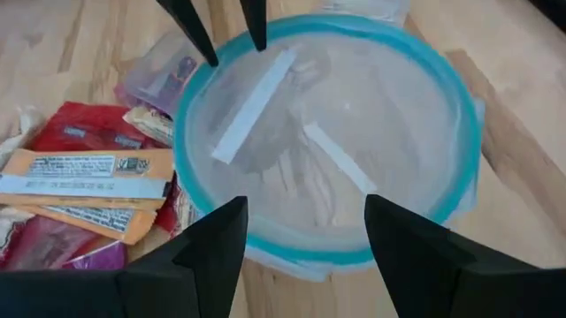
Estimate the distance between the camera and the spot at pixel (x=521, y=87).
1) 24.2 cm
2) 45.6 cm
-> 1
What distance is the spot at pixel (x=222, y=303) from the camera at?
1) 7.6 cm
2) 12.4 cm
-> 1
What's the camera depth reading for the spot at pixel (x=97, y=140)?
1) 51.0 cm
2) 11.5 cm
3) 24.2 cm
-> 3
